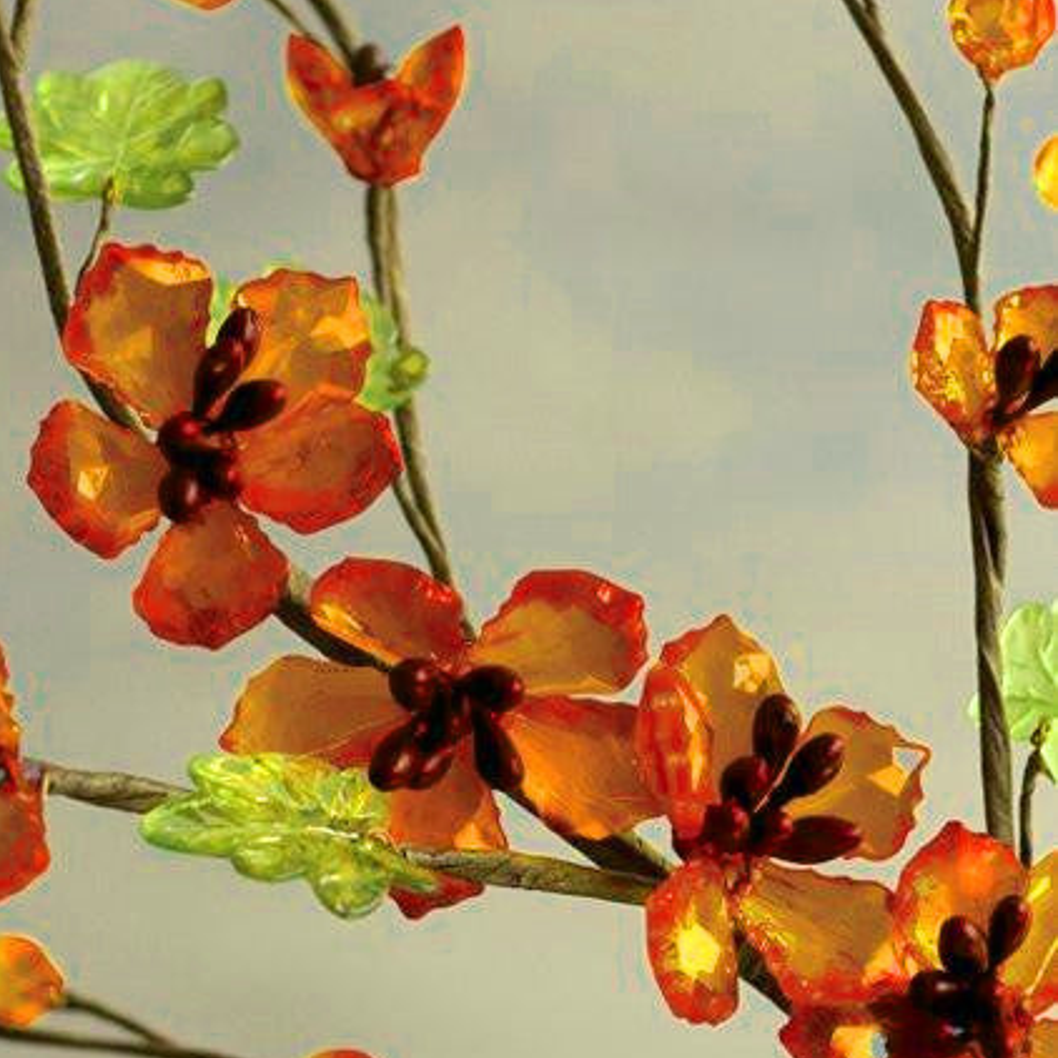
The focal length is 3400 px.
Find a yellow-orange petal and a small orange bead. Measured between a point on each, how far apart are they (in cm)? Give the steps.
Yellow-orange petal: at (141, 327), depth ≈ 33.4 cm
Small orange bead: at (8, 981), depth ≈ 33.6 cm
Gap in the image plane ≈ 6.6 cm
Depth gap = 33.6 − 33.4 = 0.2 cm
Distance = √(gap in the image plane² + depth gap²) = √(6.6² + 0.2²) = 6.6 cm
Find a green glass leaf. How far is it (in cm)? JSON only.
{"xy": [289, 828], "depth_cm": 31.3}
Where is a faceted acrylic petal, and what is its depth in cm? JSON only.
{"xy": [312, 710], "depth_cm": 33.6}
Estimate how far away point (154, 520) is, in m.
0.336
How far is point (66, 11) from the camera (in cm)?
39.0
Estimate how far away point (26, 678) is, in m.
0.388
